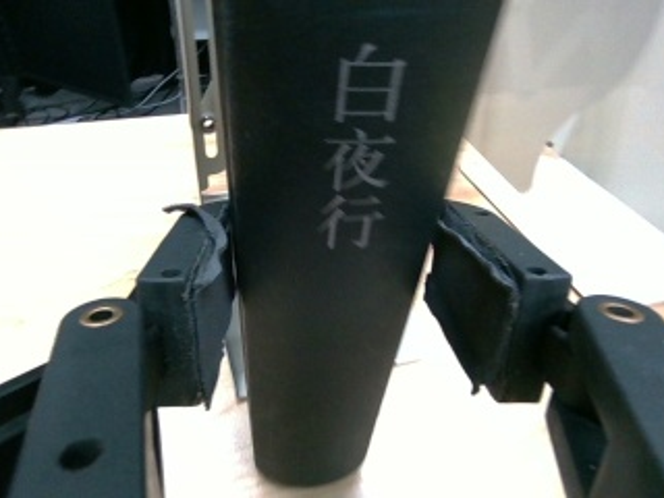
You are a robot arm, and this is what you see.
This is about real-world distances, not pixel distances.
The straight-line distance between pixel column 499, row 65 and pixel column 602, row 69 is 71 millimeters.
The straight-line distance between pixel column 111, row 133 and pixel column 227, row 401 is 227 millimeters.
The straight-line distance between pixel column 127, row 171 and pixel column 536, row 430 is 252 millimeters.
